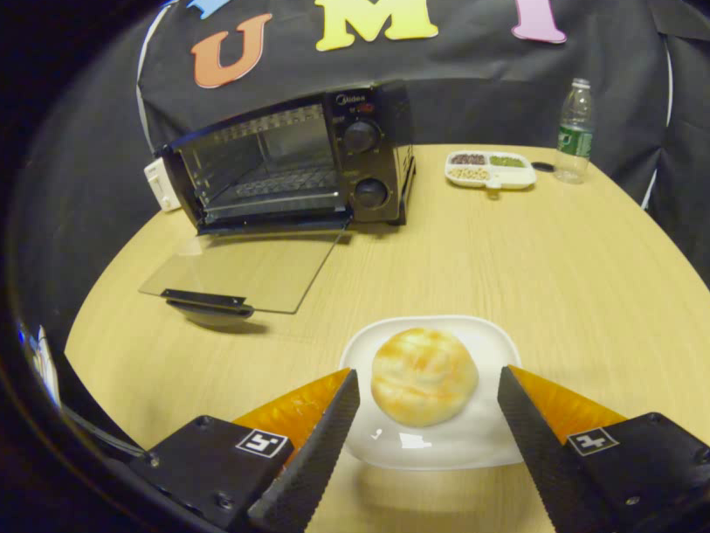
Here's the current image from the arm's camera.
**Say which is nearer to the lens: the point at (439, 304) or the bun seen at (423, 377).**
bun seen at (423, 377)

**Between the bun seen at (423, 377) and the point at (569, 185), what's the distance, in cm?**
41.7

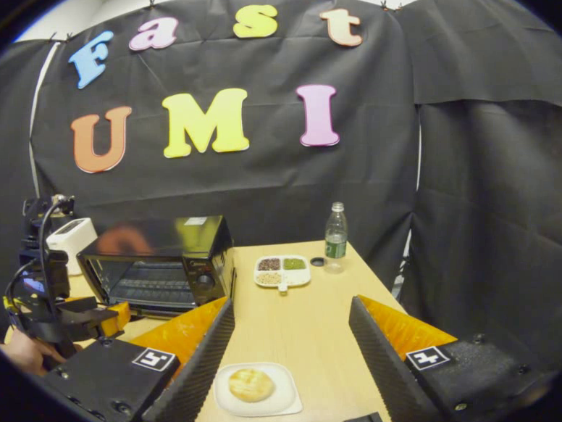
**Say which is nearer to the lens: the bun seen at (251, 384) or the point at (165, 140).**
bun seen at (251, 384)

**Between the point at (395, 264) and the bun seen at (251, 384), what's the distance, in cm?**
102.1

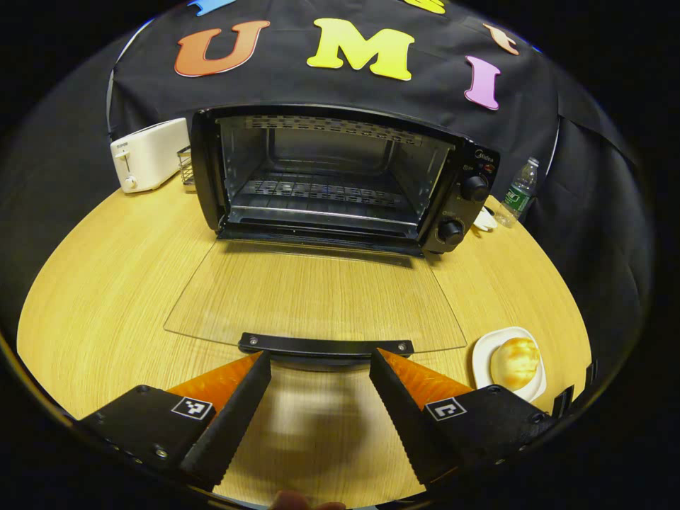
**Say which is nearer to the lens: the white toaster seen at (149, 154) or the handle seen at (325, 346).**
handle

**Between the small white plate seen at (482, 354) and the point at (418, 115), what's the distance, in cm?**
69.6

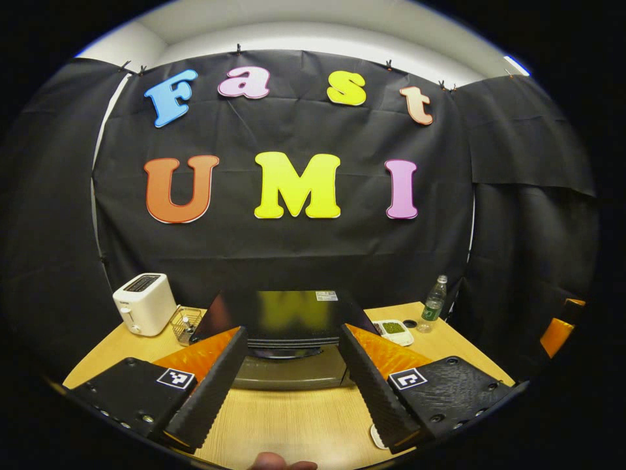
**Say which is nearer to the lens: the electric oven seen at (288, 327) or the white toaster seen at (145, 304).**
electric oven

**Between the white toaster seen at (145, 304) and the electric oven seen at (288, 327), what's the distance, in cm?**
40.3

